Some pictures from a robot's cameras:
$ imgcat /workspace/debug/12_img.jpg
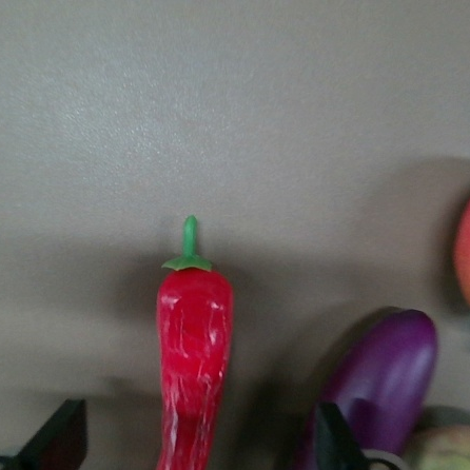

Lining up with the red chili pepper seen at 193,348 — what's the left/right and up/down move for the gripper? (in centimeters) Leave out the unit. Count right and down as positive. [-0.3, -2.6]
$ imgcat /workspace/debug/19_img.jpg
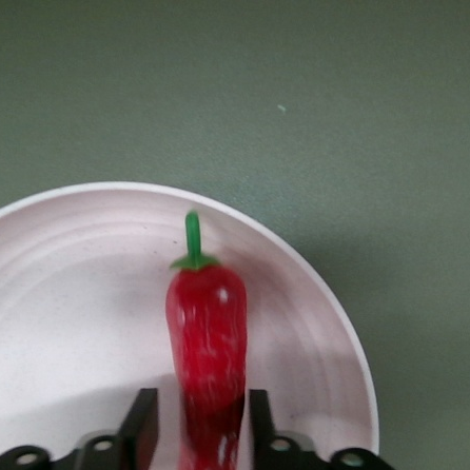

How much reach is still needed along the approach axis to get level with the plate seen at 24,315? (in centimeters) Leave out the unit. 1.0
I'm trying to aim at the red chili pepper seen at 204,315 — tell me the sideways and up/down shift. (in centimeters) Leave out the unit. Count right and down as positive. [0.2, -4.4]
